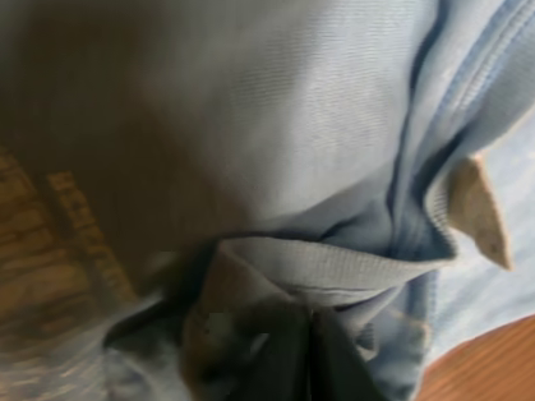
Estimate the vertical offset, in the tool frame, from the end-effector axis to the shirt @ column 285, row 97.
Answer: It's 0.047 metres up.
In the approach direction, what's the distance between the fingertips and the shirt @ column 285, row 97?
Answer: About 0.019 metres, forward only.
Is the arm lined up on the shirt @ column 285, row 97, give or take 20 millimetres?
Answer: no
